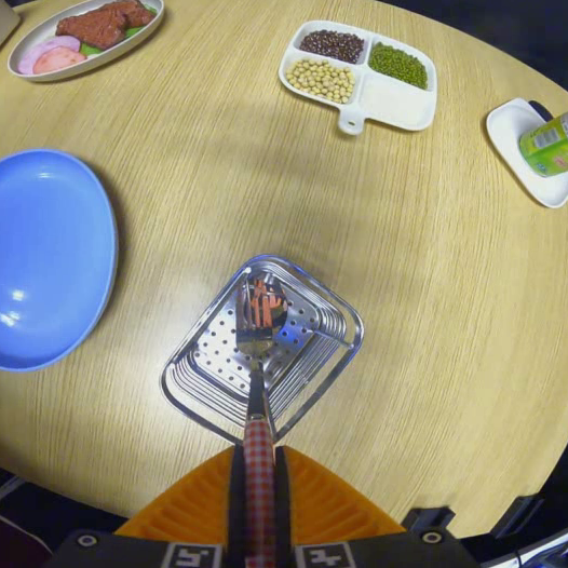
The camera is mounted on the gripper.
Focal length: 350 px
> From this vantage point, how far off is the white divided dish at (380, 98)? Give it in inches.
9.8 inches, roughly.
